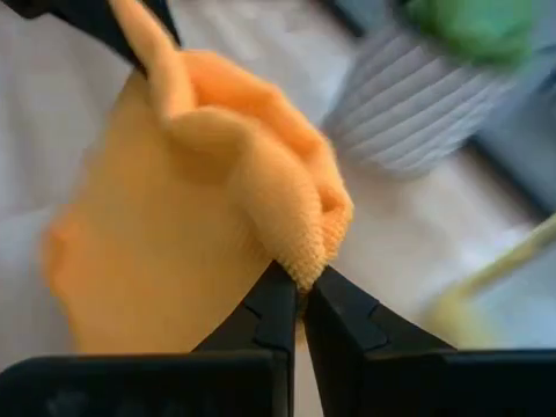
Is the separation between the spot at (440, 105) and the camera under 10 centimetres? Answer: Nope
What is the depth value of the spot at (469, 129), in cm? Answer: 33.9 centimetres
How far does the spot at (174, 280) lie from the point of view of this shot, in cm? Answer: 13.5 centimetres
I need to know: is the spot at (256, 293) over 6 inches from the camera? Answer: Nope
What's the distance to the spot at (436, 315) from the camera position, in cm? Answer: 29.5 centimetres
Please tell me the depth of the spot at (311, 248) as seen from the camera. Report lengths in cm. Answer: 9.4 centimetres
